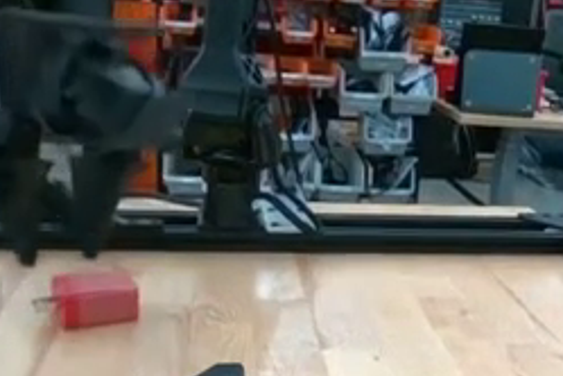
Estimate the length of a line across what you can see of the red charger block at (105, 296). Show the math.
Real size ≈ 5.9 cm
Endpoints: (53, 303), (136, 293)
Size in the image = sqrt((136 - 53)^2 + (303 - 293)^2) = 84 px
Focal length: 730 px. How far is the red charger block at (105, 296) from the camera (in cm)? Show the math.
Distance from the camera = focal length * real size / size in the image = 730 * 5.9 / 84 = 51.3 cm
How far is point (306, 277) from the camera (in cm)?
67.0
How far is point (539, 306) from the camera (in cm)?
64.1
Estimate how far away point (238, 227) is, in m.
0.721
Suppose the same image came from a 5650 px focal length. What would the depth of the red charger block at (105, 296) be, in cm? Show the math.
Distance from the camera = focal length * real size / size in the image = 5650 * 5.9 / 84 = 396.8 cm
